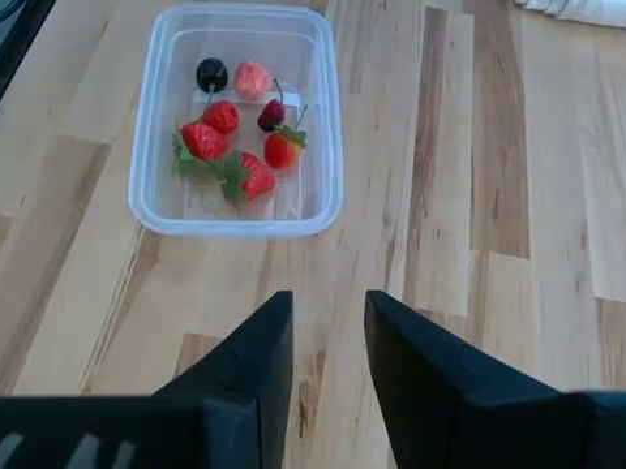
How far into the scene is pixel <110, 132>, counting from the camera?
About 11.8 inches
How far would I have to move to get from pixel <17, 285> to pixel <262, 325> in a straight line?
About 9.8 inches
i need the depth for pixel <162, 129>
About 11.8 inches
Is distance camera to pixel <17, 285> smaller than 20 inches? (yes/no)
Yes
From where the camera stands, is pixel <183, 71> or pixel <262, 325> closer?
Pixel <262, 325>
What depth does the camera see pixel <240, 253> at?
About 11.0 inches
